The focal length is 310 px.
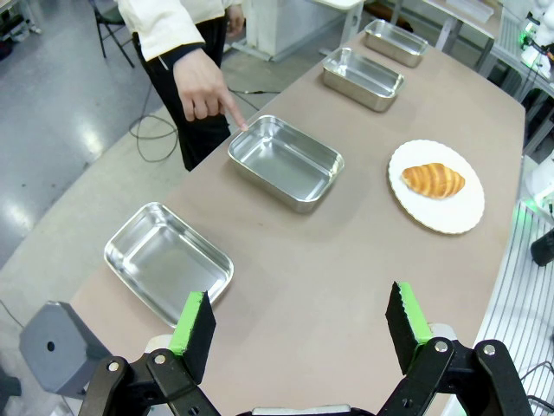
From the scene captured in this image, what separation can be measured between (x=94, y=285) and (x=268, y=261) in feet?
0.97

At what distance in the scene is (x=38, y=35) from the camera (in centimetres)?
253.1

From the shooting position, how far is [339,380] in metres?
0.41

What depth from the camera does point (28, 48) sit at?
2384mm

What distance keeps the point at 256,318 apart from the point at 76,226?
4.830 feet

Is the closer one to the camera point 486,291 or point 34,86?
point 486,291

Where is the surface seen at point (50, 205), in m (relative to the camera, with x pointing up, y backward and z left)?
(0.040, -1.512, 1.331)

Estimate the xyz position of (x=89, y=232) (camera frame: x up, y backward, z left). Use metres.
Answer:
(-0.106, -1.460, 0.993)

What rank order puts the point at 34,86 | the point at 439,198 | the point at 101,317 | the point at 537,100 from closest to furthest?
the point at 101,317
the point at 439,198
the point at 537,100
the point at 34,86

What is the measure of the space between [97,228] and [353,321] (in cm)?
148.0

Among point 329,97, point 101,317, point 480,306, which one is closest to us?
point 101,317

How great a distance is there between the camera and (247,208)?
53.9 centimetres

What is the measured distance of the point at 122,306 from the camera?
1.444 feet

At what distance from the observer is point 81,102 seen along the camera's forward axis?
6.251ft

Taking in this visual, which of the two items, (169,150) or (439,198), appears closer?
(439,198)

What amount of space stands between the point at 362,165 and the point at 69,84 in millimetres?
2519

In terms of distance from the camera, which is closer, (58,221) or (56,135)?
(58,221)

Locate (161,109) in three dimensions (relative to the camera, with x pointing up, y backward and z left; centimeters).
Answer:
(66.6, -186.9, 74.8)

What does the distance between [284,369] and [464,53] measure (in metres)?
3.45

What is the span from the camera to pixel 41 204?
4.953 ft

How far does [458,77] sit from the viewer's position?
803mm

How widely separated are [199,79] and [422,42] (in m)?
0.73

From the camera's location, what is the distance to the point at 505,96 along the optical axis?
31.34 inches
